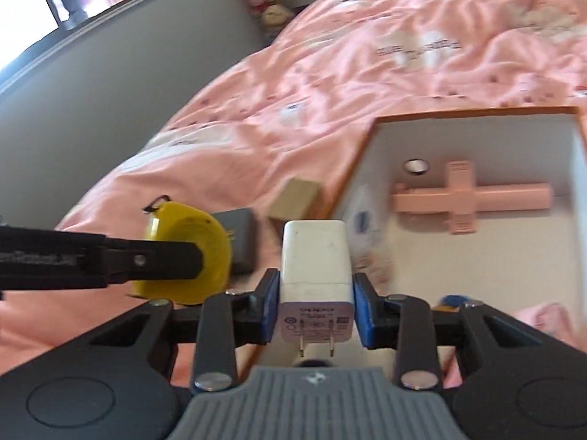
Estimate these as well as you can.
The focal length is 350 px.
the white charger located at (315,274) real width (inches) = 1
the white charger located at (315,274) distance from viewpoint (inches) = 5
